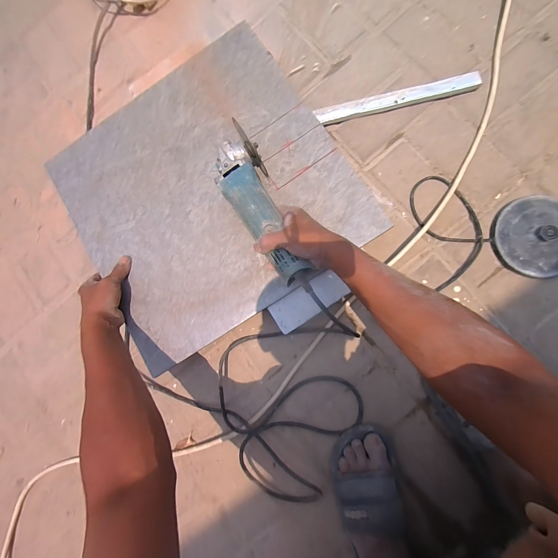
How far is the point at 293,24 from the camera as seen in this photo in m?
0.561

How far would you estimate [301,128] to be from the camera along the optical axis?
18.49 inches

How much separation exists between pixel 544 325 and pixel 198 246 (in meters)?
0.636

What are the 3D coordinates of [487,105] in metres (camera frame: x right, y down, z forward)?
(0.403, -0.335, 0.505)

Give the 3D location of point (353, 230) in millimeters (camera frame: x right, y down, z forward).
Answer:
(128, -83, 445)

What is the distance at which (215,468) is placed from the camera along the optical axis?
1.695 ft

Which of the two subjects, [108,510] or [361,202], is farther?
[361,202]

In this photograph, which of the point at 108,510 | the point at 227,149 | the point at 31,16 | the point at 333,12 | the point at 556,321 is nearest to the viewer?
the point at 108,510

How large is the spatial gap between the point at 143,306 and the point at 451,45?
0.793 metres

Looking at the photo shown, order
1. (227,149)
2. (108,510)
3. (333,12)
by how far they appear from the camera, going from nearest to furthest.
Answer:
(108,510)
(227,149)
(333,12)

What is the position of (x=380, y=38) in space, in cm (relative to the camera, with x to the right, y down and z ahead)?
(20.9, -49.6, 53.7)

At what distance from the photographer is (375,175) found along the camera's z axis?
0.532 meters

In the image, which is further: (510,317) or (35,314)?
(35,314)

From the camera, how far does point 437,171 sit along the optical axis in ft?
1.692

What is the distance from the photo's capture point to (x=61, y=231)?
60.8 centimetres

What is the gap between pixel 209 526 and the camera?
1.638 feet

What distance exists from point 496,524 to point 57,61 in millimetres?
1282

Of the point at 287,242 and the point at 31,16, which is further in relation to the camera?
the point at 31,16

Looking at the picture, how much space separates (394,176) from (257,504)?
69.5 centimetres

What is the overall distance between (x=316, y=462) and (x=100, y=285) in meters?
0.505

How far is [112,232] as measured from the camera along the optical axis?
0.500m

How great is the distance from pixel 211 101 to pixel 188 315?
1.319 ft

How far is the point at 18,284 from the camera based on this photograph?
1.999 ft
